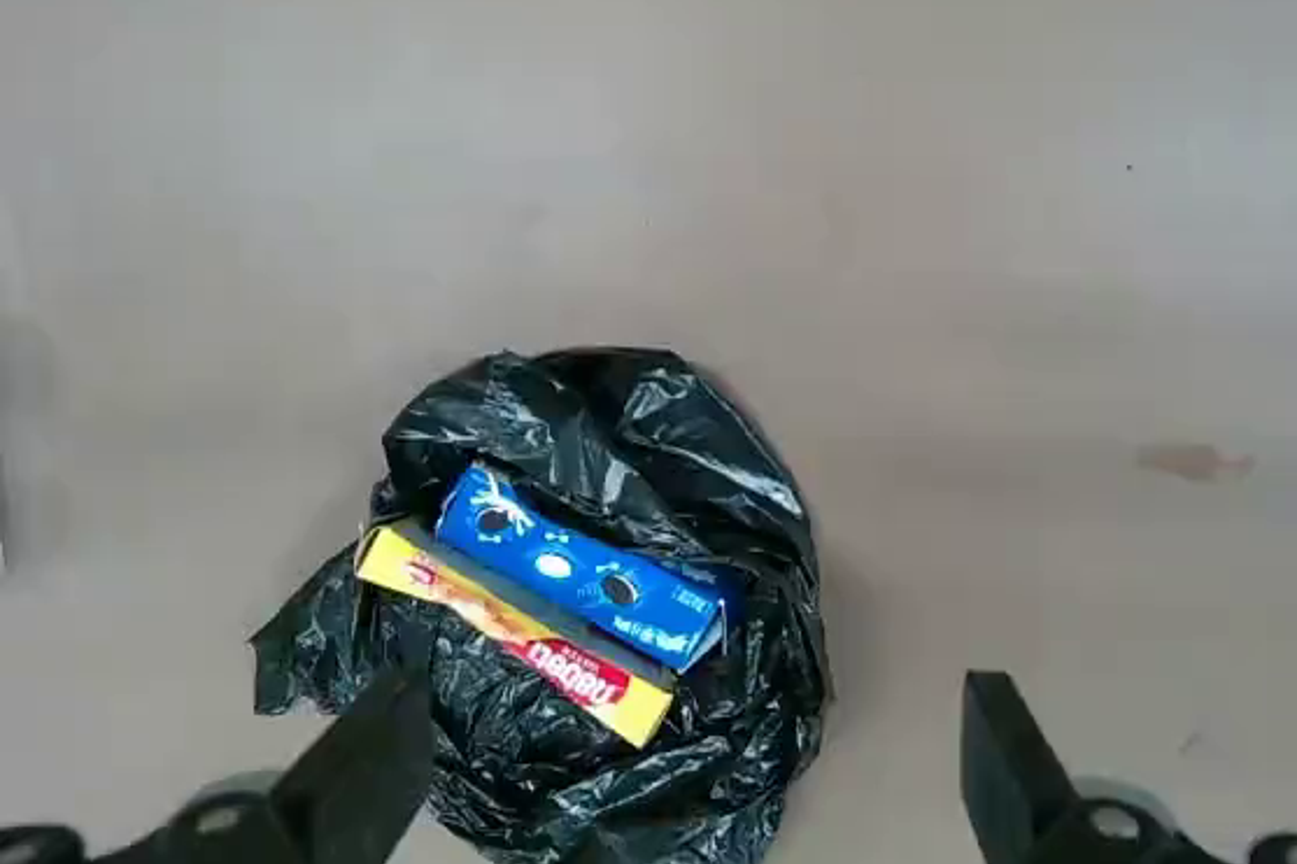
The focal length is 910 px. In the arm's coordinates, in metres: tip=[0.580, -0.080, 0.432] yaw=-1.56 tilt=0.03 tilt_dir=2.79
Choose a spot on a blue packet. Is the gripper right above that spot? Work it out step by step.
Blue packet: pixel (629, 595)
Spot straight below the gripper: (755, 365)
Error right in the picture ≈ -0.076 m
Error up in the picture ≈ -0.133 m
Picture right, in the arm's axes = (cos(yaw), sin(yaw)) = (cos(-1.56), sin(-1.56)) = (0.011, -1.000)
Picture up, in the arm's axes = (-sin(yaw), cos(yaw)) = (1.000, 0.011)
Move = error right × picture right + error up × picture up = -0.076 × (0.011, -1.000) + (-0.133) × (1.000, 0.011) = (-0.134, 0.075) m
Target = tip + move = (0.580, -0.080) + (-0.134, 0.075) = (0.446, -0.005) m
Distance to move = √((-0.134)² + 0.075²) = 0.154 m
Lined up (within 0.02 m)? 0.154 ≥ 0.02, so no
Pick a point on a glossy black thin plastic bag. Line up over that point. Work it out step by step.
Glossy black thin plastic bag: pixel (629, 448)
Spot straight below the gripper: (755, 365)
Error right in the picture ≈ -0.073 m
Error up in the picture ≈ -0.041 m
Picture right, in the arm's axes = (cos(yaw), sin(yaw)) = (cos(-1.56), sin(-1.56)) = (0.011, -1.000)
Picture up, in the arm's axes = (-sin(yaw), cos(yaw)) = (1.000, 0.011)
Move = error right × picture right + error up × picture up = -0.073 × (0.011, -1.000) + (-0.041) × (1.000, 0.011) = (-0.042, 0.073) m
Target = tip + move = (0.580, -0.080) + (-0.042, 0.073) = (0.538, -0.007) m
Distance to move = √((-0.042)² + 0.073²) = 0.084 m
Lined up to begin with (within 0.02 m)? 0.084 ≥ 0.02, so no
